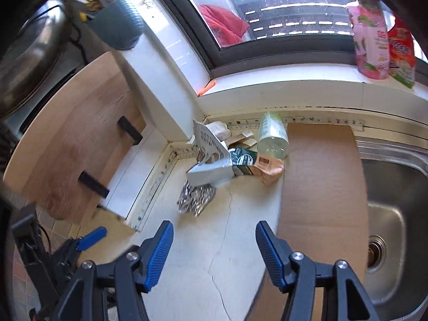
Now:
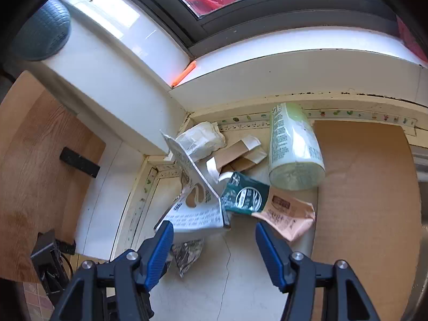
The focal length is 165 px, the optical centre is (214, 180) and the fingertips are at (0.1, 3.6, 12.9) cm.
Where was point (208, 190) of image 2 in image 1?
[223, 151]
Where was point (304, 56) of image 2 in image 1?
[286, 84]
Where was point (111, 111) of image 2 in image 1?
[158, 99]
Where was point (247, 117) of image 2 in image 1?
[246, 121]
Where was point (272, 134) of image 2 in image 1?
[260, 128]
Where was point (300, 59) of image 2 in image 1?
[283, 86]
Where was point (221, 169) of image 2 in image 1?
[228, 146]
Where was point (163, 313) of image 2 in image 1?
[173, 255]
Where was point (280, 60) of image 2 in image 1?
[271, 86]
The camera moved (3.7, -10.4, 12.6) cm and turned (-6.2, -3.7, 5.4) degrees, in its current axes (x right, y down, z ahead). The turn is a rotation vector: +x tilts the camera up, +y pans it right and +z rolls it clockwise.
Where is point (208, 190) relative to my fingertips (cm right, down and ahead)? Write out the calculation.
Match in image 1: (223, 151)
Lens distortion: small
With the camera's turn undone = (223, 151) rotated by (6.2, 3.7, -5.4) degrees = (230, 131)
Shift in y = 131 - 190 = -59 px
Pixels from centre = 131 - 180 = -49 px
Depth = (focal length * move down - pixels from centre * move ahead) / shift = (165 * (-10.4) - (-49) * 12.6) / (-59) = (-1716 - (-617.4)) / (-59) = -1098.6 / (-59) = 18.6 cm
Right of the camera = (x - centre x) * depth / focal length = (208 - 214) * 18.6 / 165 = -0.7 cm
Down from the camera = (y - centre y) * depth / focal length = (190 - 180) * 18.6 / 165 = 1.1 cm
Offset = (right, down, depth) - fingertips = (-0.7, 1.1, 18.6) - (0.1, 3.6, 12.9) = (-0.8, -2.5, 5.7) cm
Between the fingers? no
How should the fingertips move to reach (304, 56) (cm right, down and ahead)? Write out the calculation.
Match in image 1: (286, 84)
Lens distortion: too large to triangulate
Depth ≈ 14.0 cm
Right of the camera ≈ 11.5 cm
Down from the camera ≈ -15.7 cm
Offset = (right, down, depth) - fingertips = (11.5, -15.7, 14.0) - (0.1, 3.6, 12.9) = (11.4, -19.3, 1.1) cm
Between the fingers? no
